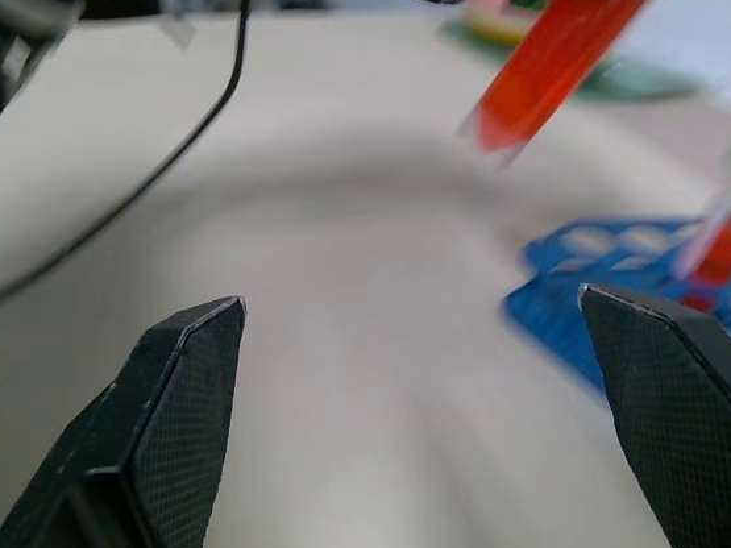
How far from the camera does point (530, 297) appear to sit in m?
0.291

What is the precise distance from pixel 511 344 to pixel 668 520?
234 mm

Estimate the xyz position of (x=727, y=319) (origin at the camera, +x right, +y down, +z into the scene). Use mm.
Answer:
(192, 24, 277)

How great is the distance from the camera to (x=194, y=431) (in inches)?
2.84

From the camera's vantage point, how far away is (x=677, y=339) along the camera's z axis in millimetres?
72

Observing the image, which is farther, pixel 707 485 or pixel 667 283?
pixel 667 283

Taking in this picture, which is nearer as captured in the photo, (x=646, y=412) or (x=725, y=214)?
(x=646, y=412)

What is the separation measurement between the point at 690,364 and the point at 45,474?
7.9 centimetres

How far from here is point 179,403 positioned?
0.222 ft

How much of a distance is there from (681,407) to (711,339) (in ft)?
0.034

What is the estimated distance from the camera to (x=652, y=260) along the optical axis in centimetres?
30.8

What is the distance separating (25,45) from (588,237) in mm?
312

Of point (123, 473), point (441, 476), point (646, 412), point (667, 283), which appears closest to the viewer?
point (123, 473)

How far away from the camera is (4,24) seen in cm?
22.0

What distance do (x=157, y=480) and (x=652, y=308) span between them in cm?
7.3

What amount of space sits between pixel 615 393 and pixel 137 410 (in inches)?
2.95

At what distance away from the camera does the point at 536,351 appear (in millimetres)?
300

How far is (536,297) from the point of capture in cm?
28.8

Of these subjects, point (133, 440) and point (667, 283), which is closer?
point (133, 440)

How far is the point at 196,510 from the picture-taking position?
0.072 meters

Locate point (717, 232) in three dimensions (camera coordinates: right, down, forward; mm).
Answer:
(179, -21, 266)

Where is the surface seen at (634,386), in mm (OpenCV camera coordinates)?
(42, 18, 82)

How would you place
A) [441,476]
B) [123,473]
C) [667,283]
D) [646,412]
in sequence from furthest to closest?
[667,283] → [441,476] → [646,412] → [123,473]
